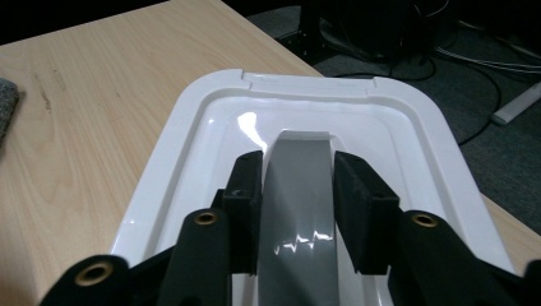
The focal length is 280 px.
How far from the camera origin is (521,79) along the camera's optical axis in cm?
155.6

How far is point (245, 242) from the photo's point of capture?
7.5 cm

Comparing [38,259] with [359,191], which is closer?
[359,191]

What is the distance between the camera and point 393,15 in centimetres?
138.5

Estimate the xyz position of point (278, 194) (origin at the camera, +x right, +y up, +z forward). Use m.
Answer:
(0.003, -0.013, 0.089)

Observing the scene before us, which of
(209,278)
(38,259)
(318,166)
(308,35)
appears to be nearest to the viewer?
(209,278)

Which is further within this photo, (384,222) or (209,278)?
(384,222)

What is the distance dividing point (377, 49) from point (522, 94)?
776 mm

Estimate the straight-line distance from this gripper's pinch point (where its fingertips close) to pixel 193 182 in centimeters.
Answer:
6.2

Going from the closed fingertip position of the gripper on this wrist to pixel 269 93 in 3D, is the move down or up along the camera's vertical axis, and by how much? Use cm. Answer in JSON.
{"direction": "up", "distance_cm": 4.7}

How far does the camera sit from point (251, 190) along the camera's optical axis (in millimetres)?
76

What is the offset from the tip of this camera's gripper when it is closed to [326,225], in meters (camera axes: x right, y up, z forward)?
(0.008, -0.015, -0.029)

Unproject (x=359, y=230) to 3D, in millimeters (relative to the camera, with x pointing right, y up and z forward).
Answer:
(24, -21, 76)

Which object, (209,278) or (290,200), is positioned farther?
(290,200)

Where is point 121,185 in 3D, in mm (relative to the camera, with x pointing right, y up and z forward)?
(-156, -34, 290)

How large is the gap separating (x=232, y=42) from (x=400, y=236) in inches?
17.93

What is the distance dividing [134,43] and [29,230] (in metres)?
0.319

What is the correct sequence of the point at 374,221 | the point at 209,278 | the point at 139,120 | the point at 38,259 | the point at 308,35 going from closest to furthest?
the point at 209,278 < the point at 374,221 < the point at 38,259 < the point at 139,120 < the point at 308,35

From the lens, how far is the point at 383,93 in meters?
0.188

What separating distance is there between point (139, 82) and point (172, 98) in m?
0.065

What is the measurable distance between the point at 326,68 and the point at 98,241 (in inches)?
59.98

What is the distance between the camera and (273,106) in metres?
0.189

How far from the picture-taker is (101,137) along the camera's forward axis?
1.084 feet

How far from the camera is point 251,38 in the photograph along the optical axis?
1.540 feet

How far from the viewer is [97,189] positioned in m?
0.287

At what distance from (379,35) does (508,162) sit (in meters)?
0.860

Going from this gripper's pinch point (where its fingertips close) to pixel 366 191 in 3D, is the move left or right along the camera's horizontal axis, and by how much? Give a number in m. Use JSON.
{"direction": "right", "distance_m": 0.017}
